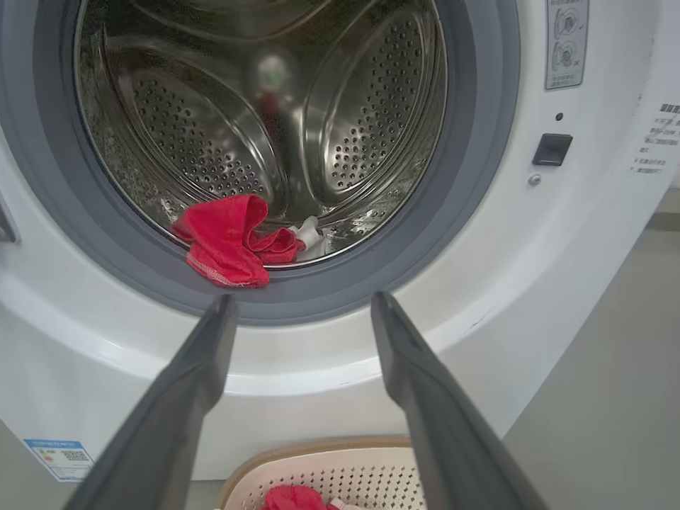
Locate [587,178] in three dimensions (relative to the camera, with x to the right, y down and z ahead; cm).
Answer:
(17.1, -5.3, 25.1)

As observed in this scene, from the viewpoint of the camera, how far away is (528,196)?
26.2cm

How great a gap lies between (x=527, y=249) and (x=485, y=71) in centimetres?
14.3

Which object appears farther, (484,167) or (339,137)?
(339,137)

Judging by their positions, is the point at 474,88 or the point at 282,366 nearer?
the point at 474,88

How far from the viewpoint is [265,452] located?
0.361m

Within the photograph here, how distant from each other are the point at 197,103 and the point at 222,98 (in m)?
0.035

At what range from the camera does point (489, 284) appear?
0.301 m

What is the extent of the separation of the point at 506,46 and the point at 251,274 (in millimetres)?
252

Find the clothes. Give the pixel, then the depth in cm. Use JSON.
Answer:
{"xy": [225, 241], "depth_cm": 32.0}

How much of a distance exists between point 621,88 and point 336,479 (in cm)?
44.7

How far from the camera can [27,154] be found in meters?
0.190

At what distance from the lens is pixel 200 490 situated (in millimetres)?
423

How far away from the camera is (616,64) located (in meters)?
0.210

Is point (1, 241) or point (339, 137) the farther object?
point (339, 137)

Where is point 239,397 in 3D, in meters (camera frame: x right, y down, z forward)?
(-0.099, 0.141, 0.331)

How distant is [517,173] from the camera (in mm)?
251

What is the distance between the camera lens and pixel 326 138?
49.3 centimetres
